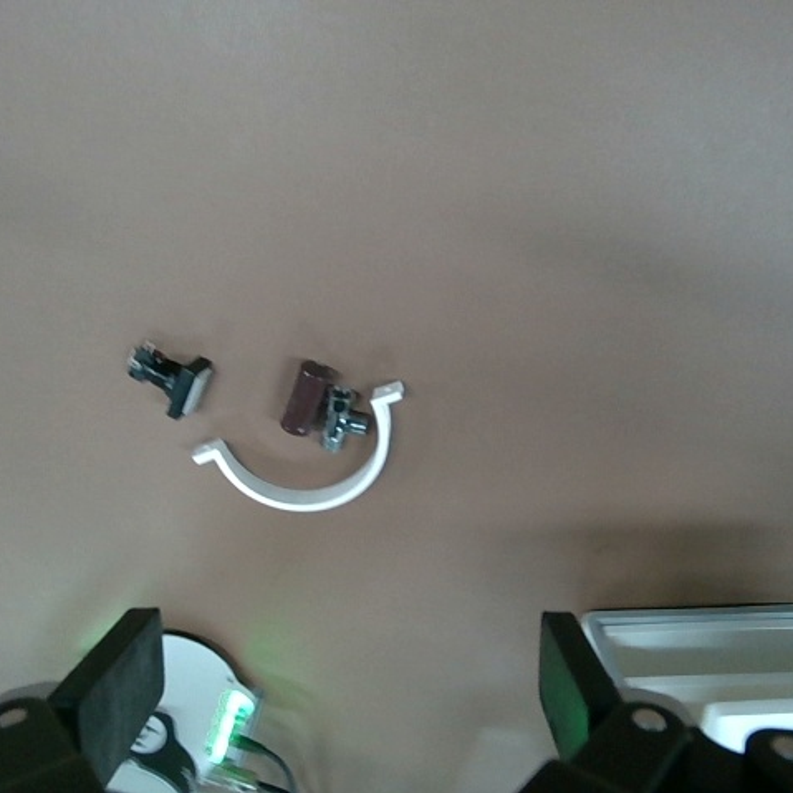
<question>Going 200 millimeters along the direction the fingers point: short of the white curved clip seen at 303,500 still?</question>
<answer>yes</answer>
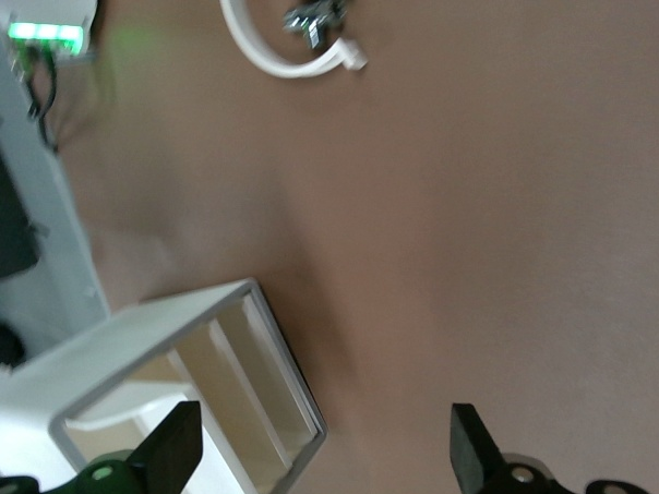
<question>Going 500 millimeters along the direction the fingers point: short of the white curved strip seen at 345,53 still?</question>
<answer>no</answer>
